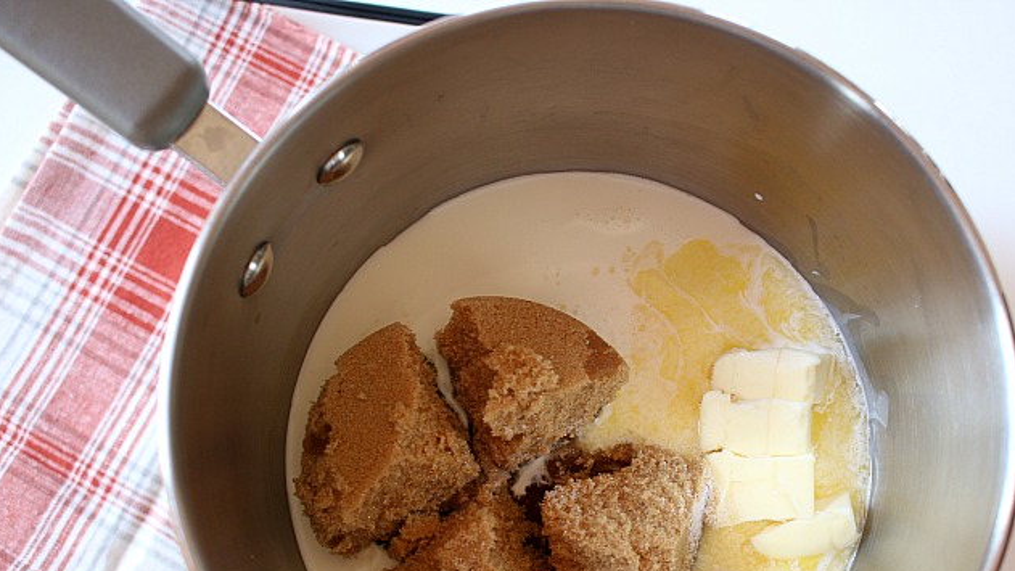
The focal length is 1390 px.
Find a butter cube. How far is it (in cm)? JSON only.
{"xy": [772, 373], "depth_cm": 42.2}
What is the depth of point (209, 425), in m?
0.38
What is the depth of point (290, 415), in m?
0.42
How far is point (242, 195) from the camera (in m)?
0.36
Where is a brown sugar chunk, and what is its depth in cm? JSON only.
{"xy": [380, 444], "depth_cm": 39.8}
